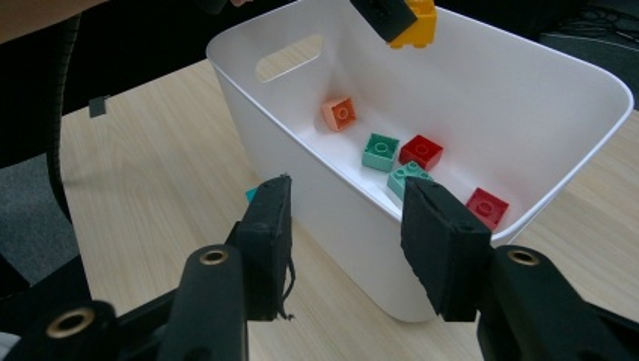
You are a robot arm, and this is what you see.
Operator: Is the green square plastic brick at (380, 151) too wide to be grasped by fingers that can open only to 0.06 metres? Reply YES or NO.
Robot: NO
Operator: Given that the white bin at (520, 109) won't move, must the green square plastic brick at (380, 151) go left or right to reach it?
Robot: right
